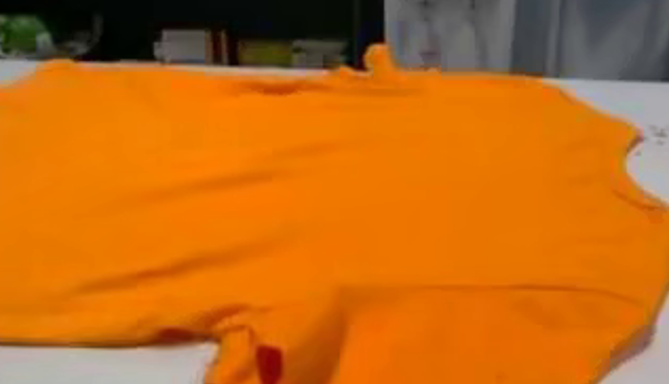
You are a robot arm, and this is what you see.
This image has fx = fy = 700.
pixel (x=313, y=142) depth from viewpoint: 21 inches.
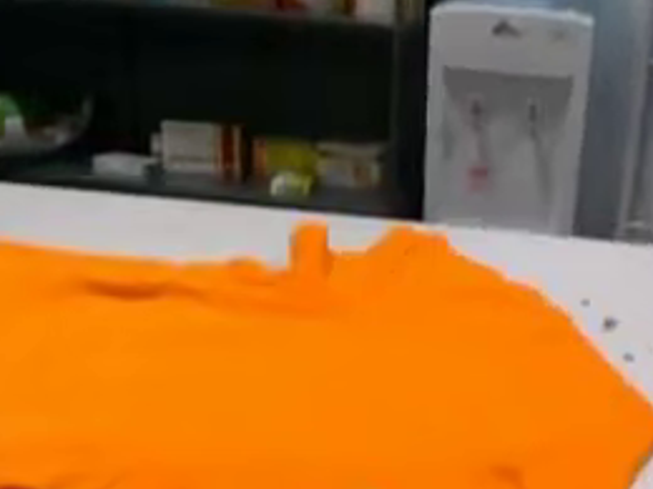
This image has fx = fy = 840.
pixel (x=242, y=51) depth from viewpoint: 80 inches.
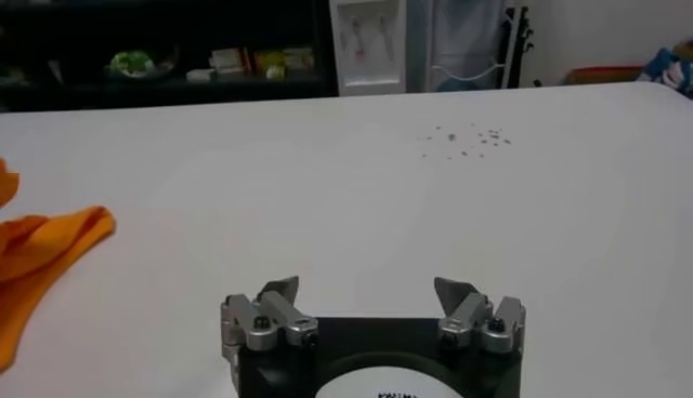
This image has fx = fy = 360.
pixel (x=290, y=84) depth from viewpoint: 65 inches.
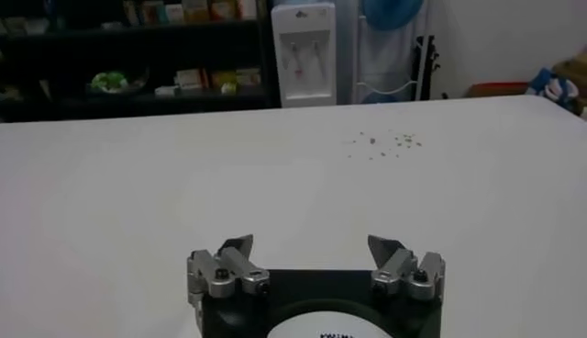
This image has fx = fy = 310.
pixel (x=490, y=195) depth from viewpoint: 14 inches.
